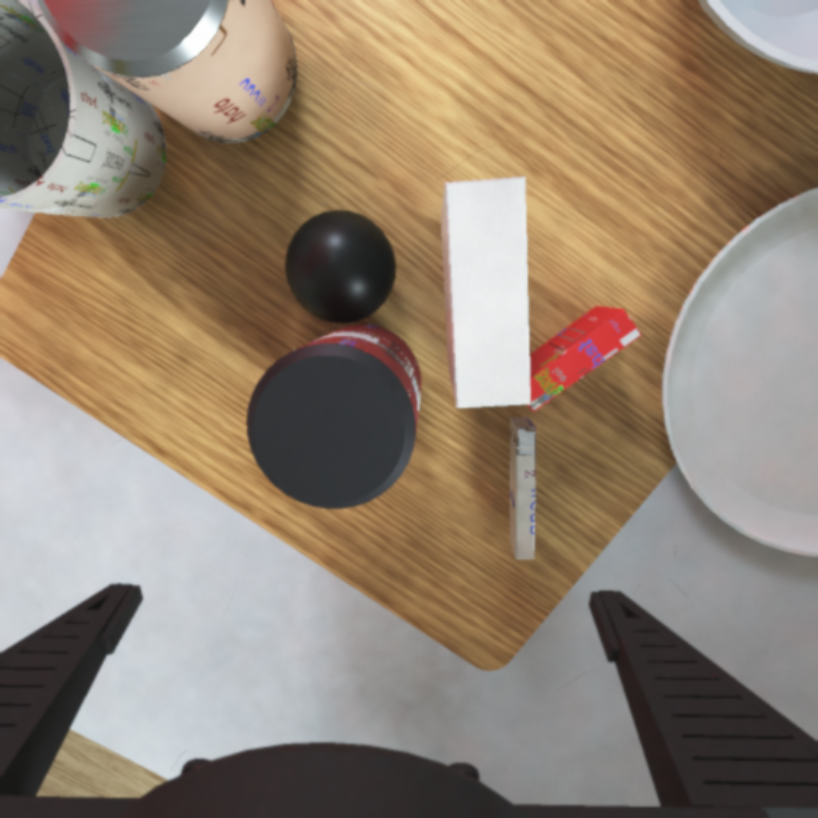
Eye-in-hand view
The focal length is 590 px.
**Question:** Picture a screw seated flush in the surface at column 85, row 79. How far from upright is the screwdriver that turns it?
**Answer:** around 89°

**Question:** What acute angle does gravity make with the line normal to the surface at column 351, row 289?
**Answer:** around 30°

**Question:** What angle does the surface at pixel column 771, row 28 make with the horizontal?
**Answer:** around 47°

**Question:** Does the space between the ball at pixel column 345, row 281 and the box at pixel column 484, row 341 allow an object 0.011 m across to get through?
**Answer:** yes

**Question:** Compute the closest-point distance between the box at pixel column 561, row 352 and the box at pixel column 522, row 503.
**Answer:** around 0.013 m

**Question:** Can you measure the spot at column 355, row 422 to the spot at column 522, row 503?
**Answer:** around 0.140 m

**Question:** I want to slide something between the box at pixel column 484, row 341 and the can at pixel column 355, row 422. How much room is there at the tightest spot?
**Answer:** around 0.016 m

